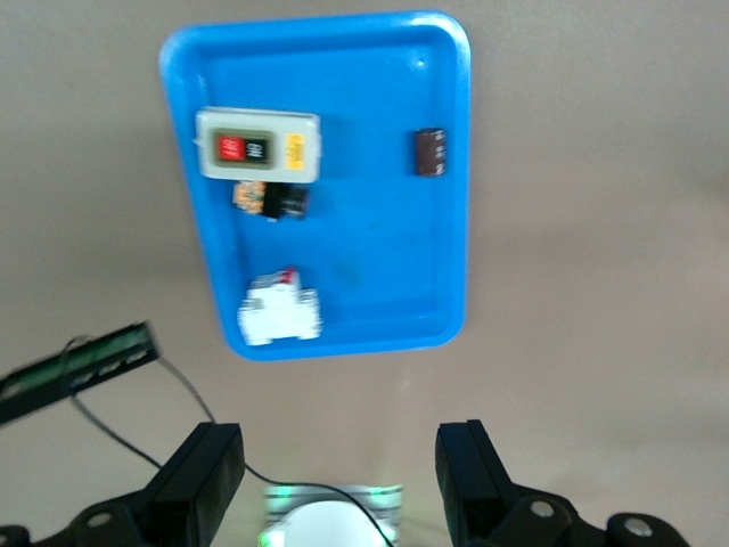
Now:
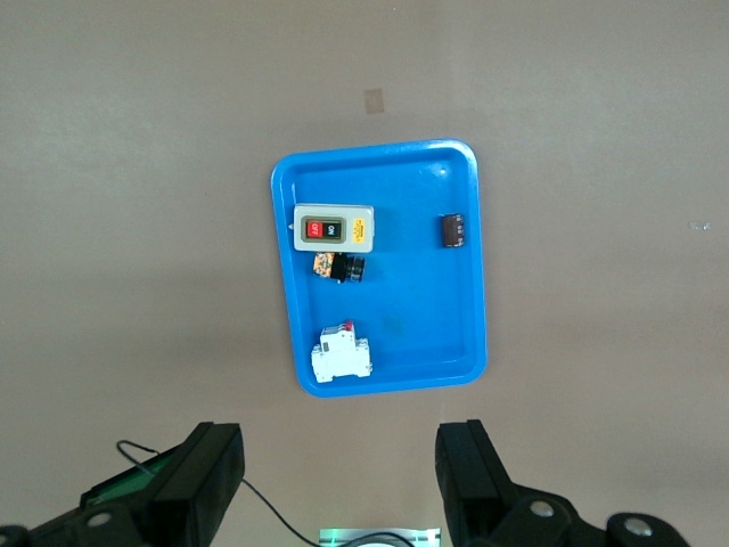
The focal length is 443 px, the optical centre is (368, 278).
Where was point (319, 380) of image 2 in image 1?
[251, 342]
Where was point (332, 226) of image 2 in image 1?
[256, 143]
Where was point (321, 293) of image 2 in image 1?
[248, 229]
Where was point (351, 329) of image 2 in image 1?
[291, 281]
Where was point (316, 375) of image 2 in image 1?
[246, 337]
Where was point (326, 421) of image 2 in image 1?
[267, 381]
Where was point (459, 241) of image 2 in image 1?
[438, 168]
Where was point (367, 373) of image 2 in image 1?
[314, 335]
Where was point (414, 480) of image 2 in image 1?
[371, 440]
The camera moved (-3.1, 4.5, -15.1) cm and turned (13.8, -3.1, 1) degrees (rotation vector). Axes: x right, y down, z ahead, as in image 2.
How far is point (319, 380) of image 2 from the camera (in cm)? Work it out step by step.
Match in image 1: (251, 342)
Lens distortion: small
With the camera's turn undone = (251, 342) rotated by (-13.8, 3.1, -1) degrees = (272, 458)
Disparity in y = 458 - 380 = 78 px
Pixels from centre = 458 - 278 = 180 px
Depth = (focal length * move down - pixels from centre * move ahead) / disparity = (443 * 4.5 - 180 * (-15.1)) / 78 = (1993.5 - (-2718)) / 78 = 4711.5 / 78 = 60.4 cm
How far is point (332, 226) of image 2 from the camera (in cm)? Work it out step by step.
Match in image 1: (256, 143)
Lens distortion: small
With the camera's turn undone = (256, 143) rotated by (-13.8, 3.1, -1) degrees = (284, 256)
Disparity in x = 284 - 332 = -48 px
Pixels from centre = 284 - 368 = -84 px
Depth = (focal length * move right - pixels from centre * move ahead) / disparity = (443 * (-3.1) - (-84) * (-15.1)) / (-48) = (-1373.3 - 1268.4) / (-48) = -2641.7 / (-48) = 55.0 cm
